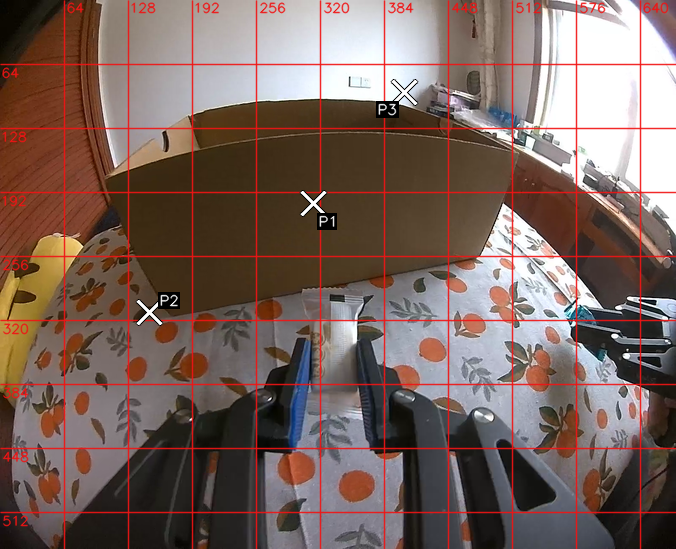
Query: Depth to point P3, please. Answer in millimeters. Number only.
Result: 1624
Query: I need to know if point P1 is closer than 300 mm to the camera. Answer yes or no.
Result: yes
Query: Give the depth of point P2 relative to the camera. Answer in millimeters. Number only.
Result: 181
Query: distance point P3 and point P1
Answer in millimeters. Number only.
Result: 2140
